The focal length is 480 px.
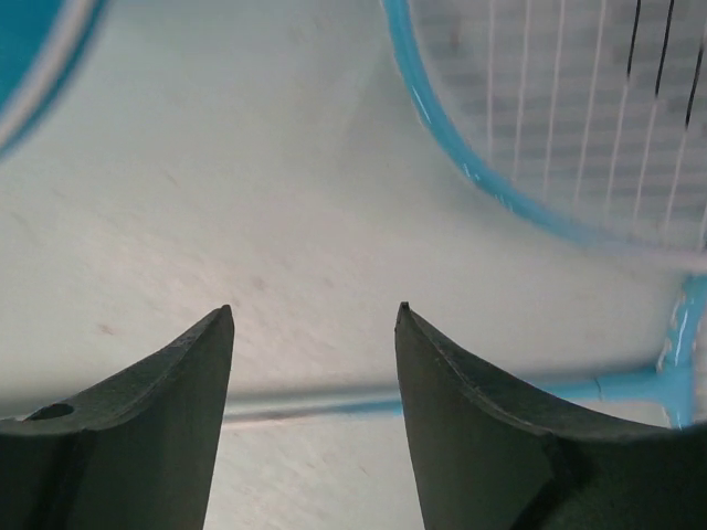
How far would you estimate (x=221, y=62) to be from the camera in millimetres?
170

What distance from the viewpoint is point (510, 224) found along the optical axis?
17.9 centimetres

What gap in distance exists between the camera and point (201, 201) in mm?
191

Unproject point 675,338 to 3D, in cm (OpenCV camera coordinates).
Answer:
(11.9, 2.7, 18.5)

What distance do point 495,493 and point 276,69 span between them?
150mm

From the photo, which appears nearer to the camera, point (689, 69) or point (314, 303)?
point (689, 69)

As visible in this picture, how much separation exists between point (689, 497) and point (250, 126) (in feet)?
0.550

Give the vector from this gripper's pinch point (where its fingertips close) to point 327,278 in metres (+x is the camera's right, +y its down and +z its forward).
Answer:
(0.002, -0.011, 0.047)

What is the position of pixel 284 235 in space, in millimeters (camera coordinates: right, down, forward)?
(-28, -12, 191)

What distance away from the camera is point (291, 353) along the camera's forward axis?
0.212 m

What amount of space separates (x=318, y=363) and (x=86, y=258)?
116 millimetres

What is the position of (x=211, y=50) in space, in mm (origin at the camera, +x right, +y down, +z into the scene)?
(-52, -78, 168)

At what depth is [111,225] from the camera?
200mm

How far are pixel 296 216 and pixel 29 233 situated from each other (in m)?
0.128

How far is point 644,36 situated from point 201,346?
157mm

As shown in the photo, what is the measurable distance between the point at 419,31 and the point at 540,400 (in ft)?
0.409

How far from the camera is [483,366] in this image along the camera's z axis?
10.2cm

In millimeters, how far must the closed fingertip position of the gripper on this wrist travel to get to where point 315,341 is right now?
61

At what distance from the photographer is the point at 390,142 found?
0.173 m

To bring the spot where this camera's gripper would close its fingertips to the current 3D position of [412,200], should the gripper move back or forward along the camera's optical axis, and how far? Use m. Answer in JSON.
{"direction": "forward", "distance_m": 0.031}

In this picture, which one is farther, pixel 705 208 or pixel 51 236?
pixel 51 236

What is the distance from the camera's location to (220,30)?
0.166 metres

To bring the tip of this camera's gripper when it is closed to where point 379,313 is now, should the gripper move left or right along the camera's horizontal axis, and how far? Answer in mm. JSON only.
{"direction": "right", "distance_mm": 23}

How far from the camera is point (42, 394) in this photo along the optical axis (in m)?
0.243
